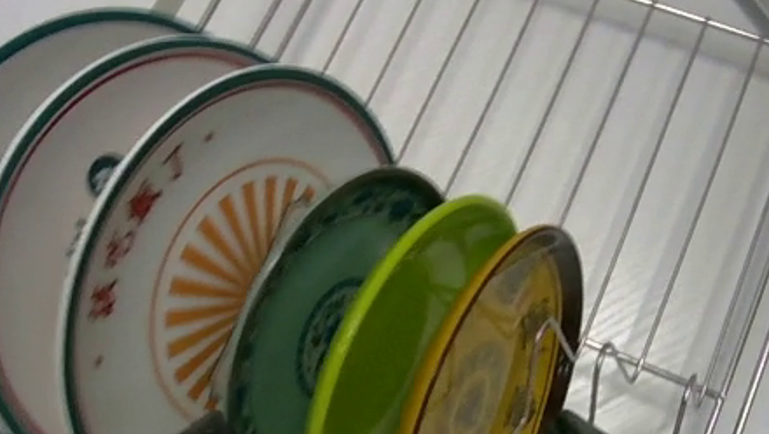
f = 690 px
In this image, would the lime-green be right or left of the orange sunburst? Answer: right
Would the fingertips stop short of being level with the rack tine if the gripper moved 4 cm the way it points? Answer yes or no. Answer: Yes
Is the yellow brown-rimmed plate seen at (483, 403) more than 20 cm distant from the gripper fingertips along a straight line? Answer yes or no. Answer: No
